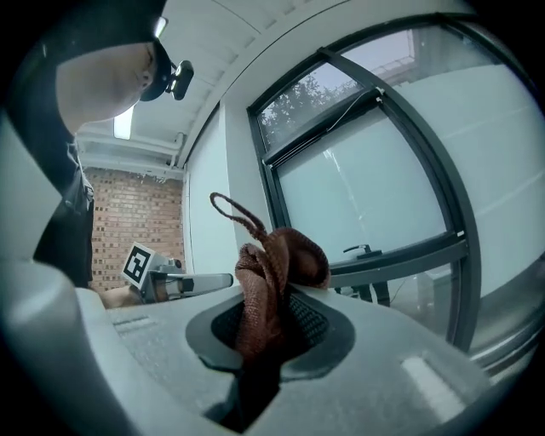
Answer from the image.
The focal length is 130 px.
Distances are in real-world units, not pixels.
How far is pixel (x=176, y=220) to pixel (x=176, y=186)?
approx. 53.8 centimeters
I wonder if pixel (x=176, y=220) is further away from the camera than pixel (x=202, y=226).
yes
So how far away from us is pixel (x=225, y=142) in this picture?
approx. 77.8 centimeters
